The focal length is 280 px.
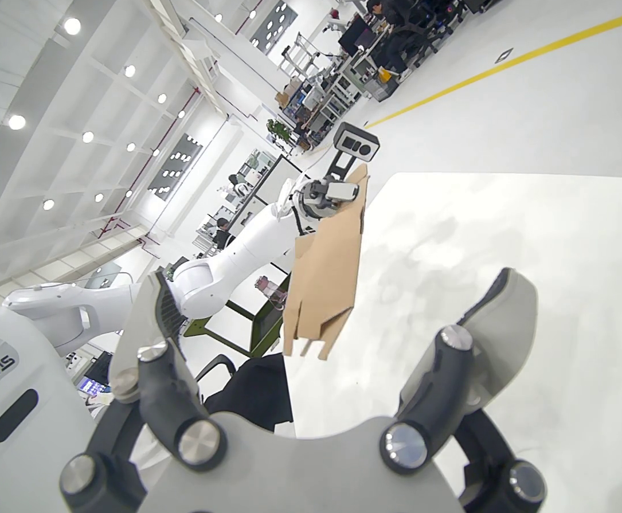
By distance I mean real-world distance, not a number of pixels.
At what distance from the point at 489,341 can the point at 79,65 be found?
6128mm

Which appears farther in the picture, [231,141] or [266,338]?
[231,141]

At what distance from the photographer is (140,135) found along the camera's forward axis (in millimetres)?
5980

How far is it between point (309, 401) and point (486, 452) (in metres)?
0.53

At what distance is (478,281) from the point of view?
372 millimetres

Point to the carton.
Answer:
(325,268)

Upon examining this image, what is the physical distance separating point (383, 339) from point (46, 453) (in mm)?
473

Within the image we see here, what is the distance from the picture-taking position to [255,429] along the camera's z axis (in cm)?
6.2

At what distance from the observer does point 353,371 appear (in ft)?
1.59

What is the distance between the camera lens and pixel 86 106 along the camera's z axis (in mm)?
4451

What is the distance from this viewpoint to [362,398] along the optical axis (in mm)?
434

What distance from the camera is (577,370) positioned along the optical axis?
0.23 meters

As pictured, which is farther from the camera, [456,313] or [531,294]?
[456,313]

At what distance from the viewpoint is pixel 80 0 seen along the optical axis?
3.51m

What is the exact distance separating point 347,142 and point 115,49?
20.351 feet

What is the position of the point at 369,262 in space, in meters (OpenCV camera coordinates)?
(0.136, 0.012, 0.643)

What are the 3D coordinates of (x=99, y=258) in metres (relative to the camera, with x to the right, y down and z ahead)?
(-4.347, 0.043, 5.501)

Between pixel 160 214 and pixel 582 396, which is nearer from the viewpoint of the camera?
pixel 582 396
